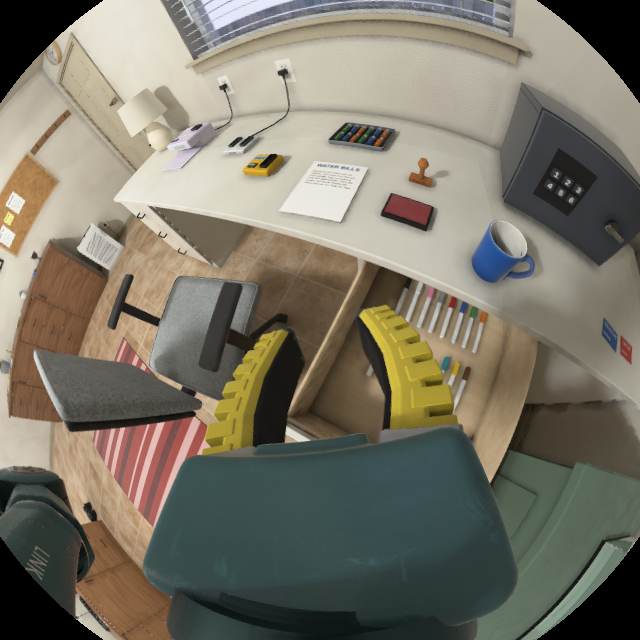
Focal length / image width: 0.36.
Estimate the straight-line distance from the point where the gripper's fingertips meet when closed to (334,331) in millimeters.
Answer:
334

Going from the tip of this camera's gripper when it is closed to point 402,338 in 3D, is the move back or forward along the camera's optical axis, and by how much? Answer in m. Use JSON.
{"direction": "back", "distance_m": 0.046}

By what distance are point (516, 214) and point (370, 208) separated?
376 mm

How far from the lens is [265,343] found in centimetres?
12.7

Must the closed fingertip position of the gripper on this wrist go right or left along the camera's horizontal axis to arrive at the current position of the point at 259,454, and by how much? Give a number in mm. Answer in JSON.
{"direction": "left", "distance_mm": 22}

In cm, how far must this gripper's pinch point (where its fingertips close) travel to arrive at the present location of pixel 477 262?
36.2

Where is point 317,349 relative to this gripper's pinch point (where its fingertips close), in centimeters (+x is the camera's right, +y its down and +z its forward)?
(-1.8, 13.3, 101.1)

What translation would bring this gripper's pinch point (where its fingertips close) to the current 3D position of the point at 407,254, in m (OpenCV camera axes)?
(0.157, -0.135, 0.261)

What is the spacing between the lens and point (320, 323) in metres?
1.189

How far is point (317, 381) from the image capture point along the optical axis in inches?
20.73

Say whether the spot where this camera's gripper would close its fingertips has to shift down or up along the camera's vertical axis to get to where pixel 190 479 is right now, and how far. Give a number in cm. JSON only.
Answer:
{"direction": "down", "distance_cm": 2.8}

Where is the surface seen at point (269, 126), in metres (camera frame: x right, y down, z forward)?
(-0.195, -0.746, 0.665)

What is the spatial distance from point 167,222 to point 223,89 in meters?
0.712

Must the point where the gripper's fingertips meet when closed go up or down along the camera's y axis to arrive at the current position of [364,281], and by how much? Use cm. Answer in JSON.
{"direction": "up", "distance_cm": 10.5}

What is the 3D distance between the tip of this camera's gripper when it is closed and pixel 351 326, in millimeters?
490

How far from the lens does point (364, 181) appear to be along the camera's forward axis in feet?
1.566

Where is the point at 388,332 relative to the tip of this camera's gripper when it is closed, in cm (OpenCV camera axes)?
(2.6, -0.8, -3.7)

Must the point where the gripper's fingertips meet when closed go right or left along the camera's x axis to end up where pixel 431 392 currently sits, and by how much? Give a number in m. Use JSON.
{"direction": "right", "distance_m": 0.029}

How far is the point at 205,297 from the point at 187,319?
0.111 meters

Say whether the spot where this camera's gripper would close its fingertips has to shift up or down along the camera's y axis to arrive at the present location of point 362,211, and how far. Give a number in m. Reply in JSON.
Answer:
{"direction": "up", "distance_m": 0.242}
